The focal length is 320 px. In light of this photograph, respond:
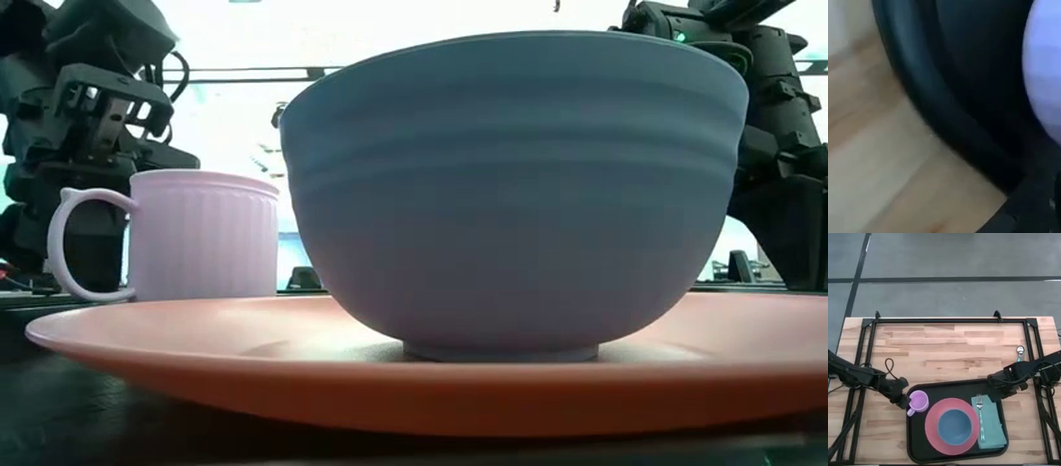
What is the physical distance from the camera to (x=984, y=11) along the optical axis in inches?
4.24

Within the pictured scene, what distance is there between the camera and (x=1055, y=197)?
0.087 metres

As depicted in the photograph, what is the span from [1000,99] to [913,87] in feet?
0.100

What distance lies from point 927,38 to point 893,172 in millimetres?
45

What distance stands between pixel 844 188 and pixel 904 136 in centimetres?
2.4

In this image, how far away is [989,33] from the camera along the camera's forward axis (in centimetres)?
10.9

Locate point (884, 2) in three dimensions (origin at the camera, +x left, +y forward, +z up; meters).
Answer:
(0.016, 0.097, 0.032)

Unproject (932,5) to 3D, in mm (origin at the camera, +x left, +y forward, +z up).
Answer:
(3, 102, 33)

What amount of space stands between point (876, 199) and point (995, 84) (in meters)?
0.055

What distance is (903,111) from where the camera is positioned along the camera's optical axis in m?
0.110

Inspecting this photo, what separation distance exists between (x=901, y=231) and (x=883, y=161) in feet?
0.089

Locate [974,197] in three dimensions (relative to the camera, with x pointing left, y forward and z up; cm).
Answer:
(-1.2, 12.8, -3.2)

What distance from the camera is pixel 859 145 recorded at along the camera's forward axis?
0.108 metres

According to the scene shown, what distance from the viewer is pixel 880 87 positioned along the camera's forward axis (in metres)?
0.106

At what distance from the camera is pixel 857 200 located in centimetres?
11.1

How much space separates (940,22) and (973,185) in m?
0.062

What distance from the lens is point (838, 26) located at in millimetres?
99

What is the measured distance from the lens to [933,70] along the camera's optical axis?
105mm
